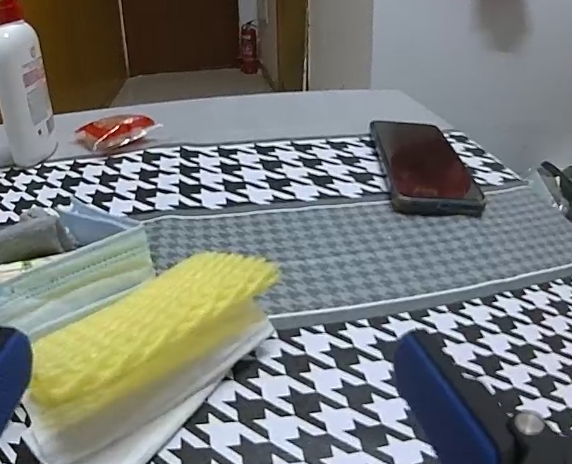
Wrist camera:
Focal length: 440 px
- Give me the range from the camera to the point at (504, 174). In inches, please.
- The point at (504, 174) sits about 15 inches away.
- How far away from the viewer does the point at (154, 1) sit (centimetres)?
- The point at (154, 1) sits about 327 centimetres away.
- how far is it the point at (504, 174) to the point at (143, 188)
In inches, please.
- Estimated: 13 inches.
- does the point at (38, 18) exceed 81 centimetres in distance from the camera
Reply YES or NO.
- YES.
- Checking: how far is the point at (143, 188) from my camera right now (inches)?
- 13 inches, roughly.
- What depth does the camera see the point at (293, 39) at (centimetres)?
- About 266 centimetres from the camera.
